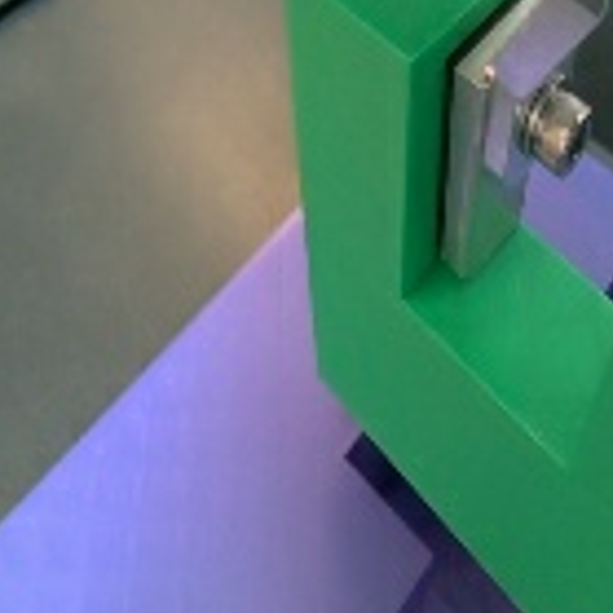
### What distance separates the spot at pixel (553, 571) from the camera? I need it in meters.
The distance from the camera to the spot at pixel (553, 571) is 0.147 meters.

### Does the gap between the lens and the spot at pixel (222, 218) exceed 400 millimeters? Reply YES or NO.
NO

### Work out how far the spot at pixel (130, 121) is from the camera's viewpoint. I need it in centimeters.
The z-distance from the camera to the spot at pixel (130, 121) is 35.4 centimeters.

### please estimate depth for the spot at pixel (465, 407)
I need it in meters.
The spot at pixel (465, 407) sits 0.144 meters from the camera.

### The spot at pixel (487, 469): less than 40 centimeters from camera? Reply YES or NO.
YES

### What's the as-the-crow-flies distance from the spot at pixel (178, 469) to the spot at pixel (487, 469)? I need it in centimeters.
The segment joining the spot at pixel (178, 469) and the spot at pixel (487, 469) has a length of 9.9 centimeters.

